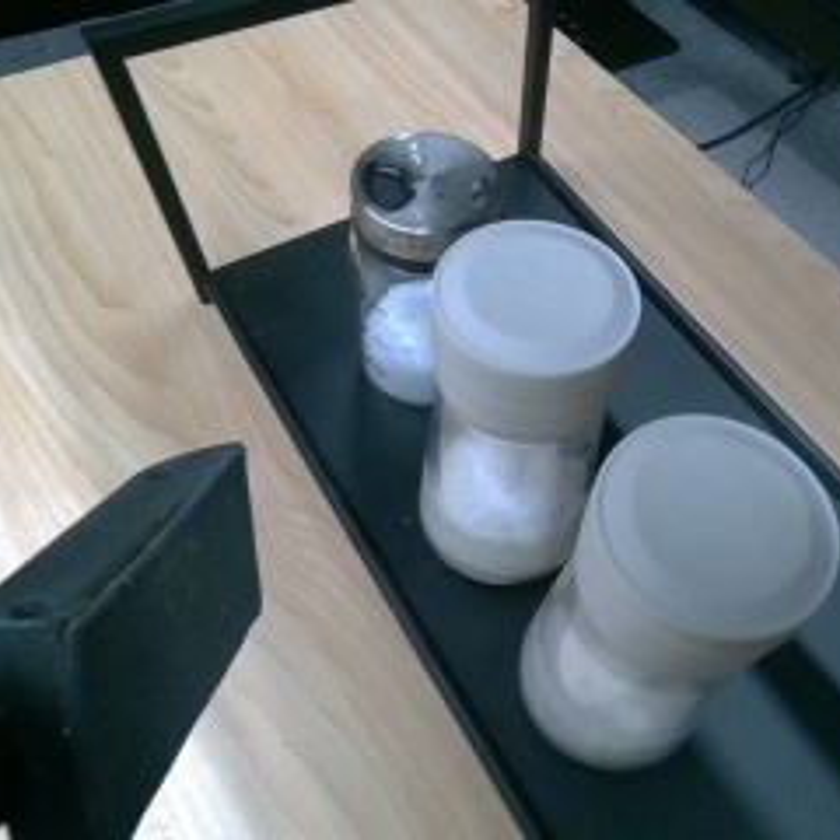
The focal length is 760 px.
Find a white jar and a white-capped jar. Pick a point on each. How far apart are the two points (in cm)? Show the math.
White jar: at (701, 568), depth ≈ 16.5 cm
White-capped jar: at (537, 302), depth ≈ 20.3 cm
Offset in the image plane ≈ 7.2 cm
Depth offset = 20.3 − 16.5 = 3.8 cm
Total distance = √(offset in the image plane² + depth offset²) = √(7.2² + 3.8²) = 8.1 cm
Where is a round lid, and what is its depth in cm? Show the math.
Pixel: (719, 523)
Edge pixels: (628, 435), (806, 613)
Span in pixels = √((806 − 628)² + (613 − 435)²) = 252 px
Actual span ≈ 5.5 cm
Distance from the camera = focal length × actual span ÷ span in pixels = 760 × 5.5 ÷ 252 = 16.6 cm
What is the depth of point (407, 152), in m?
0.281
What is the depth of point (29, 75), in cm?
48.3
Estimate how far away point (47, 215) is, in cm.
41.7
